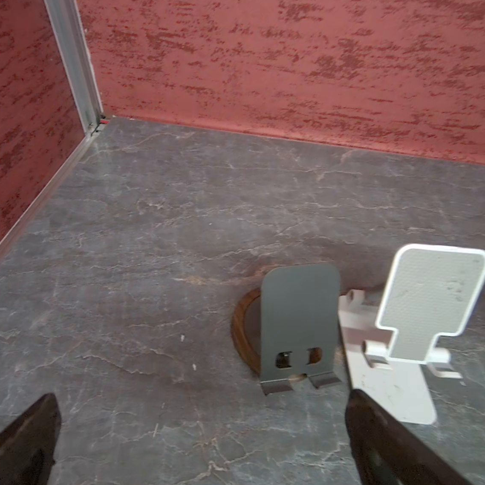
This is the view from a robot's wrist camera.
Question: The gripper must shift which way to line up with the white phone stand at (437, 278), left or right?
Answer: Right, that's it.

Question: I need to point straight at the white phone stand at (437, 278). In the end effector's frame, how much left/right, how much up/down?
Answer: Move the gripper 6.9 in to the right and 1.2 in down.

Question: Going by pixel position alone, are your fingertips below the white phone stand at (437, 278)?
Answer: Yes.

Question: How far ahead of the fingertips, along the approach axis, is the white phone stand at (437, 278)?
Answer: Around 4.6 in to go.

